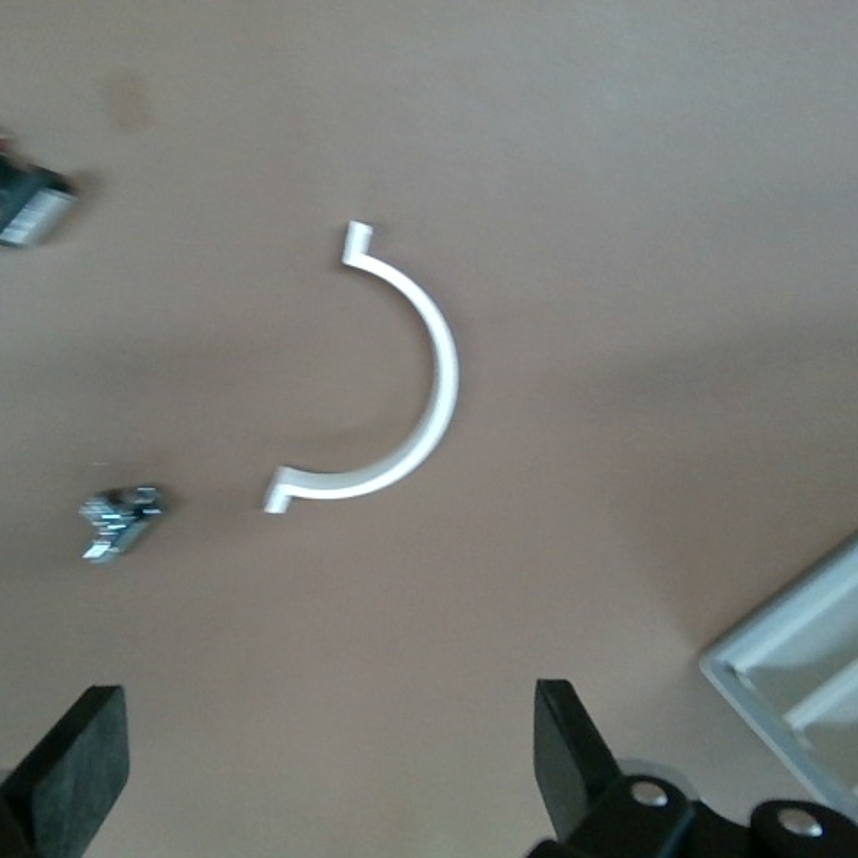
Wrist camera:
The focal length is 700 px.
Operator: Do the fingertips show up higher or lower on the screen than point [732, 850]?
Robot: Higher.
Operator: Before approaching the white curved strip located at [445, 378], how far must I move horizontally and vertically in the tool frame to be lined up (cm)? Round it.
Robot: Right: 5 cm, up: 7 cm.
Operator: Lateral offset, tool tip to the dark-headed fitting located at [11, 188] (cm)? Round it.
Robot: Left: 19 cm.
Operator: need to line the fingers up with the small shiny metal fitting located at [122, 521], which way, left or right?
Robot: Left.
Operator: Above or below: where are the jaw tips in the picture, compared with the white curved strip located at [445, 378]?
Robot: Below.
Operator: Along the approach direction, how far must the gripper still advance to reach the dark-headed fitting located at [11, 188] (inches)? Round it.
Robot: About 9 in.
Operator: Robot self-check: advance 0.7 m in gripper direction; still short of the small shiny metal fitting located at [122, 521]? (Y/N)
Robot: N.
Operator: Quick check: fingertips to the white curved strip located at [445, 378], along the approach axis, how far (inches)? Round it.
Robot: About 11 in.
